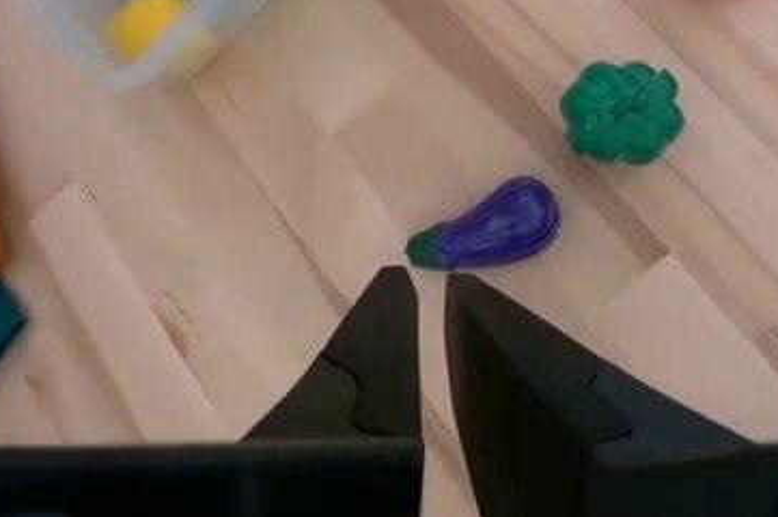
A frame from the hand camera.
Would moving the gripper left take it away from the purple eggplant?
(A) Yes (B) No
=> A
Compared to the dark green toy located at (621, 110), is the purple eggplant down or up on screen?
(A) down (B) up
=> A
Is the dark green toy located left or right of the gripper in the camera view?
(A) left (B) right
=> B
So if the arm pushes the gripper 13 centimeters forward, do the fingertips end up past the dark green toy or not?
(A) No (B) Yes
=> A
